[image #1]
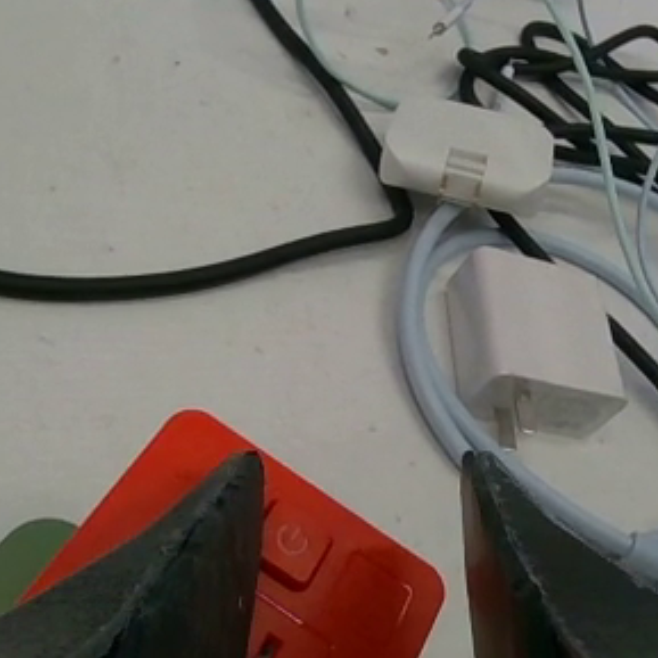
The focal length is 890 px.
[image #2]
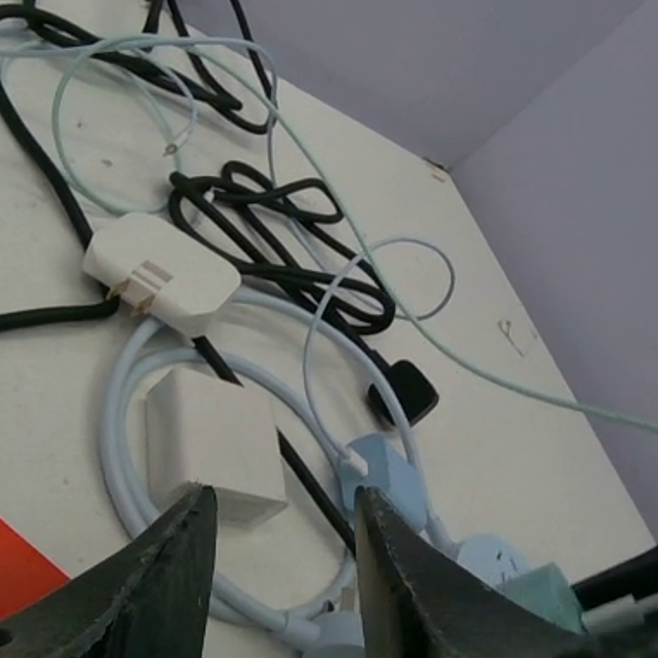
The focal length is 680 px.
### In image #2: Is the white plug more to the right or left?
left

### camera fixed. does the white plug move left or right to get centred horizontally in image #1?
left

